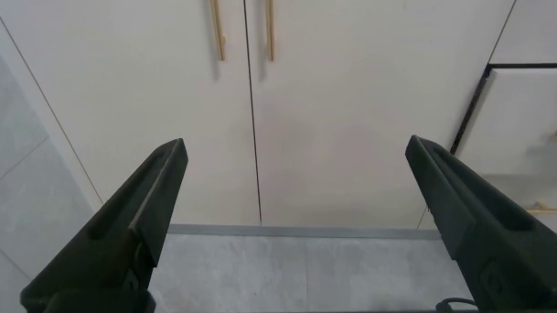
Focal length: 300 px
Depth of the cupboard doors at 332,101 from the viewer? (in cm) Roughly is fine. 52 cm.
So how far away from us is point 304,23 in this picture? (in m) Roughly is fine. 0.44 m.
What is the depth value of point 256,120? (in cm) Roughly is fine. 55 cm.
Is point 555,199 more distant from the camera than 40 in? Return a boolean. False
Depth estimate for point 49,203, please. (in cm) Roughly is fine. 58 cm.
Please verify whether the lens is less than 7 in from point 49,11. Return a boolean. False
